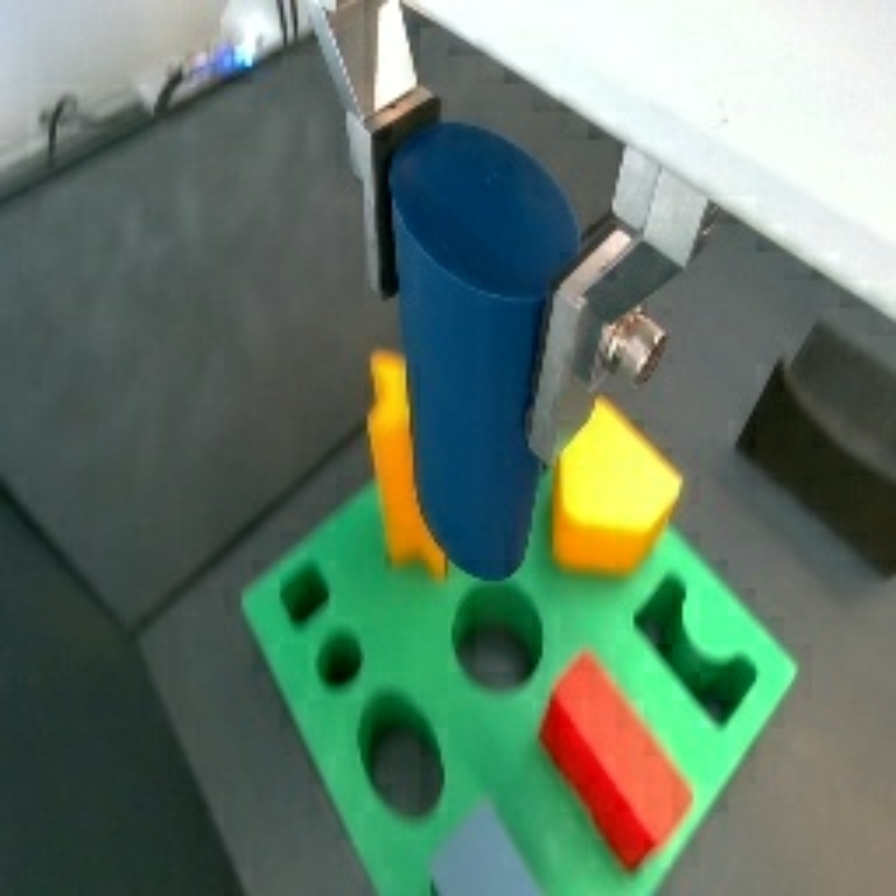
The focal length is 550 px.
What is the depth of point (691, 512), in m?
0.41
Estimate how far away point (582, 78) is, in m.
0.07
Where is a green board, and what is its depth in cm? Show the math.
Pixel: (355, 645)
Edge pixels: (281, 686), (785, 686)
Size in pixels = 785 - 281 = 504 px
Physical size ≈ 27.8 cm
Distance from the camera = focal length × physical size / size in pixels = 550 × 27.8 / 504 = 30.3 cm
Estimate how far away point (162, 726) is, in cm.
33.7
